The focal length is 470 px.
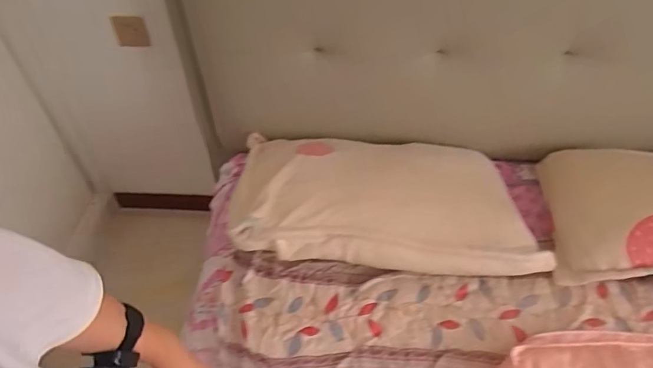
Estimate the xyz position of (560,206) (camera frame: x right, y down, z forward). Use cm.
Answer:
(53.2, 5.2, 107.4)

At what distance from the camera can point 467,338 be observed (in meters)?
0.944

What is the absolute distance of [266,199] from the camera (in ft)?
3.278

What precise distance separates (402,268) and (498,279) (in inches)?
8.67

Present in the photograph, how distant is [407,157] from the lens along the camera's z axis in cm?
110.9

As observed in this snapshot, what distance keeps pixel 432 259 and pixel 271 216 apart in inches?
13.40

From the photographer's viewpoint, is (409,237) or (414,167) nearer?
(409,237)

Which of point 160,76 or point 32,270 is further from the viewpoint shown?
point 160,76

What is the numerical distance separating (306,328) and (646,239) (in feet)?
2.313

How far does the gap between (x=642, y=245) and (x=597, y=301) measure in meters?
0.143

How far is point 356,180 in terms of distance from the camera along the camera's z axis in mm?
1030

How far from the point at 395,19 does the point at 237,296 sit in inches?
41.85

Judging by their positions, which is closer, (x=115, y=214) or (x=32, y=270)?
(x=32, y=270)

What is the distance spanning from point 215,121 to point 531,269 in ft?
4.986

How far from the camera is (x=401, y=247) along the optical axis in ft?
3.153

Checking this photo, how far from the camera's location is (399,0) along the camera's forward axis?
4.954 feet

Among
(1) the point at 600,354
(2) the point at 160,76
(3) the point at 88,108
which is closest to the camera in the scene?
(1) the point at 600,354

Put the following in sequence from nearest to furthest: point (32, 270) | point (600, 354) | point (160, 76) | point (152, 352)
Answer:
point (32, 270) < point (152, 352) < point (600, 354) < point (160, 76)

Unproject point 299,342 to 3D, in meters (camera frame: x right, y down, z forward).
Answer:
(-0.055, 0.321, 0.955)

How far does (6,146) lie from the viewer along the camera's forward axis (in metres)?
1.852

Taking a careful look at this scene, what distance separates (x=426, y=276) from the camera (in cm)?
103.6

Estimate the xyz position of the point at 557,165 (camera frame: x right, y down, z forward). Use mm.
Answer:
(565, -45, 1155)

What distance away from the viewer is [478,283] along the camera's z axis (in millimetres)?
1017
